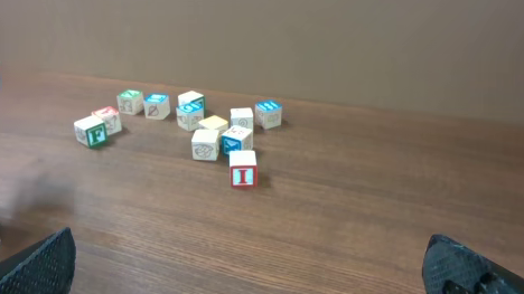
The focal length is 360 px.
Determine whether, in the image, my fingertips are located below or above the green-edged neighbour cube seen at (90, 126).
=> The fingertips appear below the green-edged neighbour cube seen at (90, 126) in the image.
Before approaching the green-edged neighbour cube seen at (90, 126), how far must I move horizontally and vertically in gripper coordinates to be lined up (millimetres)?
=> Move the gripper 217 mm to the left and 142 mm down.
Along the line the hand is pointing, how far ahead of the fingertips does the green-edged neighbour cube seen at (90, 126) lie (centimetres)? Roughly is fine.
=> 37 cm forward.
